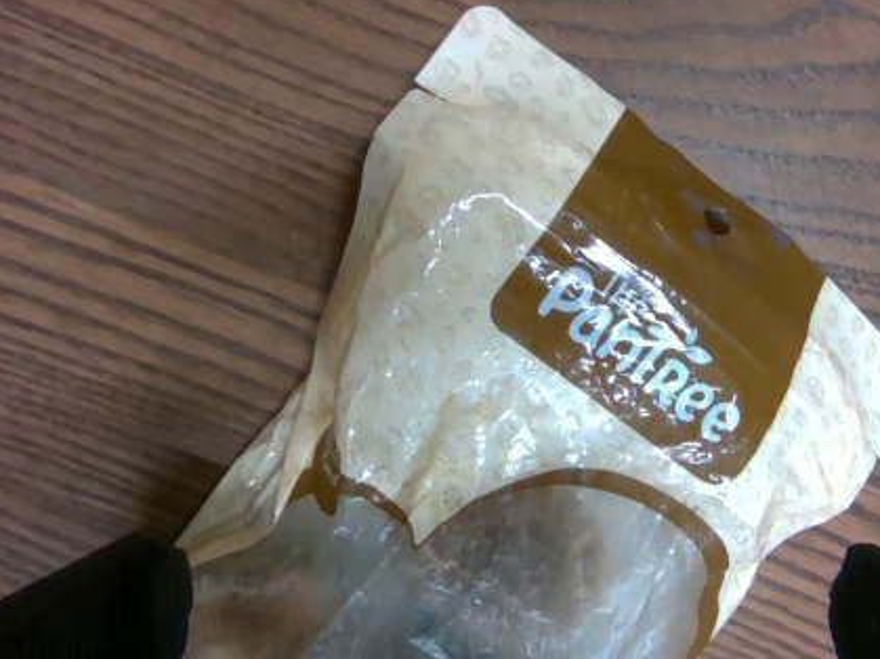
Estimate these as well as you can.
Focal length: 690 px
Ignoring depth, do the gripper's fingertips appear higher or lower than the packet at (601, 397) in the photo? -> lower
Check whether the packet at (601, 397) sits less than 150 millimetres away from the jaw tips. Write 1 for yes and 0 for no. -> 1
